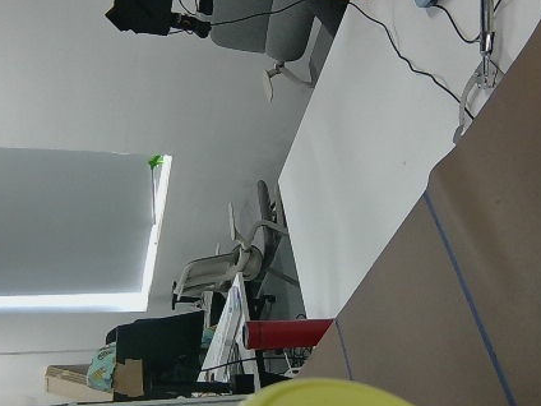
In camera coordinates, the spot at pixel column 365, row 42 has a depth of 52 in.
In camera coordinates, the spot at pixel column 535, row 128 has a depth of 26 in.
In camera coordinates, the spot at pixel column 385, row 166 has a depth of 48 in.
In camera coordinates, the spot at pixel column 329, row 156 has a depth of 59 in.
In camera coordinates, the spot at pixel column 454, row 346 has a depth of 31 in.
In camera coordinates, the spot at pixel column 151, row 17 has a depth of 49 in.
